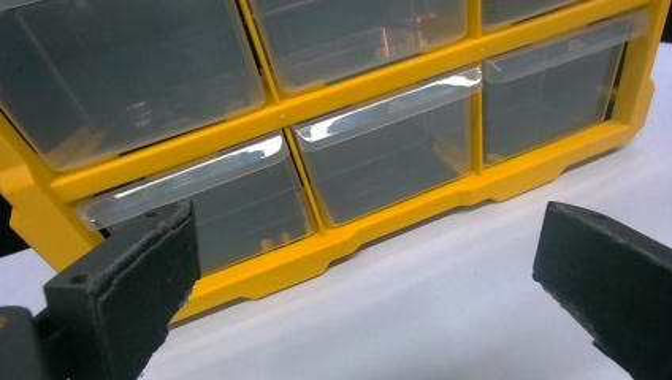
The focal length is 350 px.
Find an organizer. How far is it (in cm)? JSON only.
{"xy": [332, 38], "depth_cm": 18.1}
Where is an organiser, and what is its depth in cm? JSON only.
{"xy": [241, 186], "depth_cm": 20.5}
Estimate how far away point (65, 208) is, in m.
0.175
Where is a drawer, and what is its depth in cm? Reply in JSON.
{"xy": [385, 148], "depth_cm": 22.1}
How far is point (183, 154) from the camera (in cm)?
18.0
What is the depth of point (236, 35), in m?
0.166
